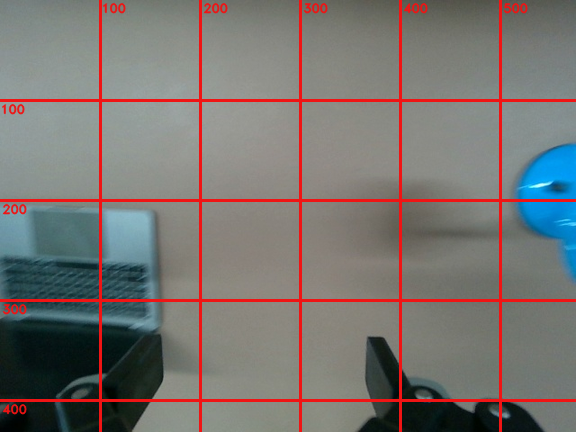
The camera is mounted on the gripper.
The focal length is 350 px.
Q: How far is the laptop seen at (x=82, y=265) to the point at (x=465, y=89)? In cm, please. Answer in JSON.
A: {"value_cm": 67.2}
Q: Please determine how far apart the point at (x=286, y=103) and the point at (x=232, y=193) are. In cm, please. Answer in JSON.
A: {"value_cm": 16.3}
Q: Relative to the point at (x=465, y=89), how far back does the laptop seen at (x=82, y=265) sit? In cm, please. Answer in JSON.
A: {"value_cm": 10.0}
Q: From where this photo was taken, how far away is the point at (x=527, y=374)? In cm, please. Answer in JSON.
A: {"value_cm": 56.5}
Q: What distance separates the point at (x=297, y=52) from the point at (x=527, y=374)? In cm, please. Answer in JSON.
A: {"value_cm": 62.9}
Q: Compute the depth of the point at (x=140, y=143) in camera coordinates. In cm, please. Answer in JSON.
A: {"value_cm": 55.4}
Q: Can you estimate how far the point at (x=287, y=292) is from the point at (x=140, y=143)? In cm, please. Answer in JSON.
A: {"value_cm": 33.8}
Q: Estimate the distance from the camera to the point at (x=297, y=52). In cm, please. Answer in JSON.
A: {"value_cm": 50.7}
